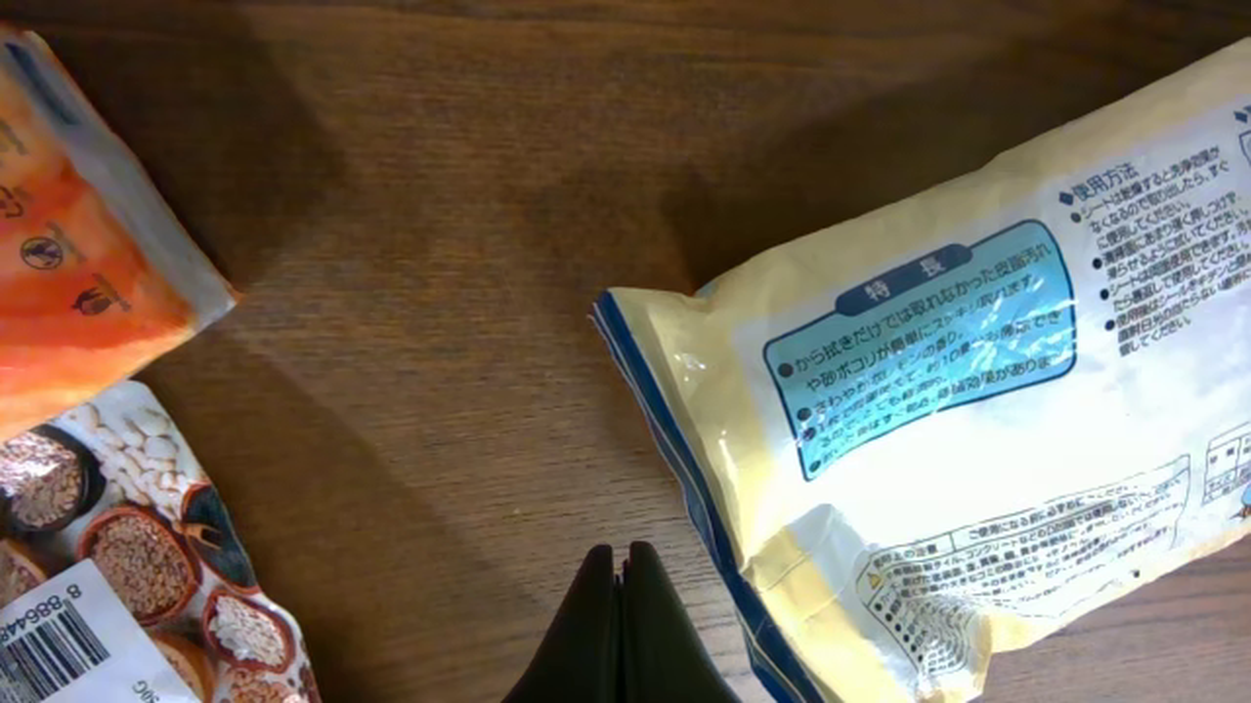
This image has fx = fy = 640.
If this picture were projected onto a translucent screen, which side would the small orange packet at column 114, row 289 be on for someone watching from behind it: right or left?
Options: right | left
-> right
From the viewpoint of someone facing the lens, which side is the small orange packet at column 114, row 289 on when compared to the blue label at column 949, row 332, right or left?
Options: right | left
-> right
